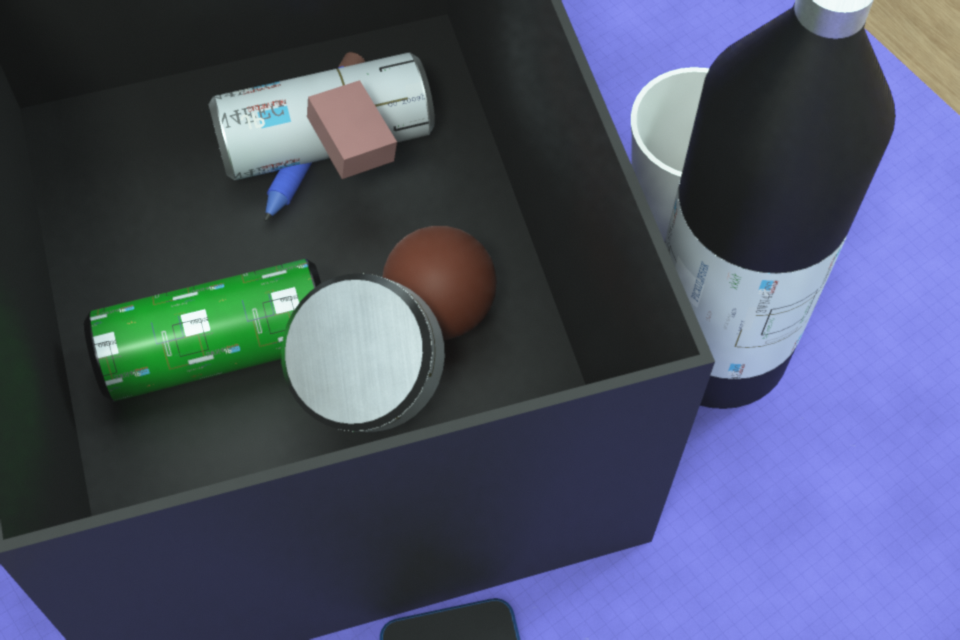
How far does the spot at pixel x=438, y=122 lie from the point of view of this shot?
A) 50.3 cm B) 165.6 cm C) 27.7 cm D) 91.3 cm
D)
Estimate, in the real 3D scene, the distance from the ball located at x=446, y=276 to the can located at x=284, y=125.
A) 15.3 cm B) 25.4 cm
A)
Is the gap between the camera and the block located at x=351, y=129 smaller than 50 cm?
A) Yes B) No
B)
